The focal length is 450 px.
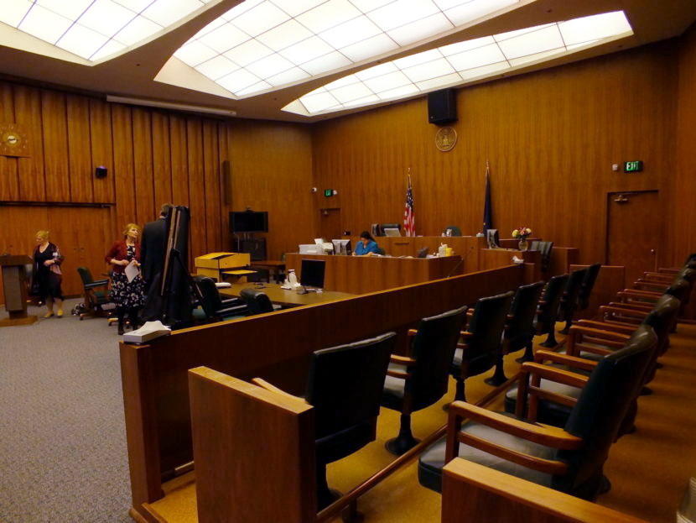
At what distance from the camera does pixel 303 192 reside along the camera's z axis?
12453 mm

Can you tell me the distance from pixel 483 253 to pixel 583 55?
14.1 ft

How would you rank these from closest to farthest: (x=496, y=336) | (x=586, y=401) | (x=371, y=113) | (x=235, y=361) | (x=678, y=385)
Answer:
(x=586, y=401)
(x=235, y=361)
(x=496, y=336)
(x=678, y=385)
(x=371, y=113)

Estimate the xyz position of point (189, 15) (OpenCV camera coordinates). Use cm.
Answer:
(-221, -343, 631)

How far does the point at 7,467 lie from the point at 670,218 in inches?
333

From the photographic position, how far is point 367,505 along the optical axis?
6.50ft

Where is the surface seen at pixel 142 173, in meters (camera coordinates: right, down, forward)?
(-4.50, -1.93, 9.93)

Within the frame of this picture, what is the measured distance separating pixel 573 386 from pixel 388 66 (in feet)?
27.8

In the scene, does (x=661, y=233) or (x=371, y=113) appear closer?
(x=661, y=233)

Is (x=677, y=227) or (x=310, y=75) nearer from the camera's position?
(x=677, y=227)

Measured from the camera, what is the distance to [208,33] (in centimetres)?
785

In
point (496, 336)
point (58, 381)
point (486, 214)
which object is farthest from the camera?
point (486, 214)

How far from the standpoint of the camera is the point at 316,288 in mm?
4789

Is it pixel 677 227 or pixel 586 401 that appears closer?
pixel 586 401

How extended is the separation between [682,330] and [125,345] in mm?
5722

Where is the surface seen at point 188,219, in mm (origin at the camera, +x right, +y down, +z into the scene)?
(-1109, -291, 3143)

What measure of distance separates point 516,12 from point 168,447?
21.8 feet

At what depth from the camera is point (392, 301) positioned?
341cm

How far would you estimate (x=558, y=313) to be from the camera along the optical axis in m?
4.14

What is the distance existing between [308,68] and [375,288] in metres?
5.22

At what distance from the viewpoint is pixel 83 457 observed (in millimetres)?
2561

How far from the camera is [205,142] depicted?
1093 cm

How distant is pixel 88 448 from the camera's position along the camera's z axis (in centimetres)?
266
